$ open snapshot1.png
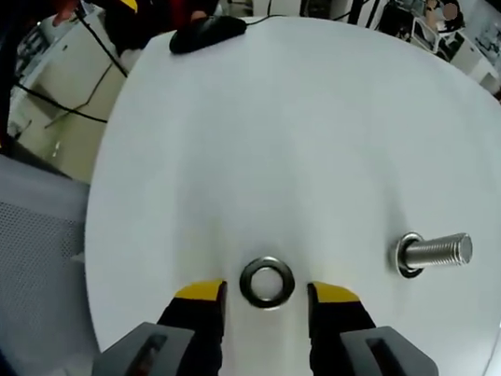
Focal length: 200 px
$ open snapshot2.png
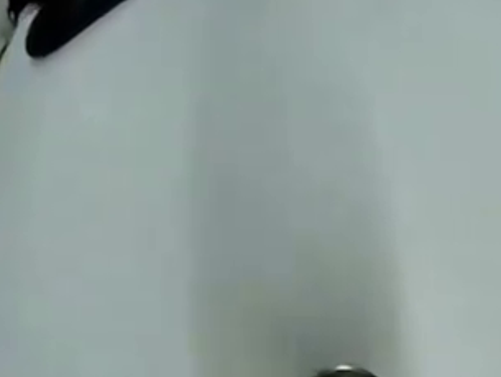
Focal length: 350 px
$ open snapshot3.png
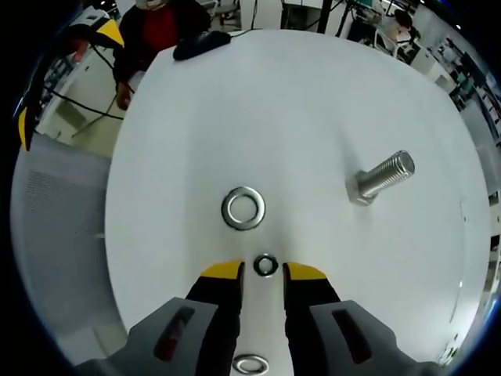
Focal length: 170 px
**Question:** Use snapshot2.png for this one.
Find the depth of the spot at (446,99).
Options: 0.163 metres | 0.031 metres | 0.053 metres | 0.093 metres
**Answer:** 0.163 metres

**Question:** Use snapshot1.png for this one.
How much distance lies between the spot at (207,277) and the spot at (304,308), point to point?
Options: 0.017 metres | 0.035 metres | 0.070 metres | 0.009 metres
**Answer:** 0.070 metres

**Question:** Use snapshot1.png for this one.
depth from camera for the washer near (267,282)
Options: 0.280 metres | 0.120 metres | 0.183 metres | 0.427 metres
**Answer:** 0.120 metres

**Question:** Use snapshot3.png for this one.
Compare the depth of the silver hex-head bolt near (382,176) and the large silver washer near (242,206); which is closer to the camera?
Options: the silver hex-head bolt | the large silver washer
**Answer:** the silver hex-head bolt

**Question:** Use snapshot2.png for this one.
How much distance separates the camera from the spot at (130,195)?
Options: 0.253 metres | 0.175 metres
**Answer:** 0.175 metres

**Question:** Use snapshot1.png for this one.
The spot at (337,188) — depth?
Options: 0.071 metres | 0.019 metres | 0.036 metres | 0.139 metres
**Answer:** 0.139 metres

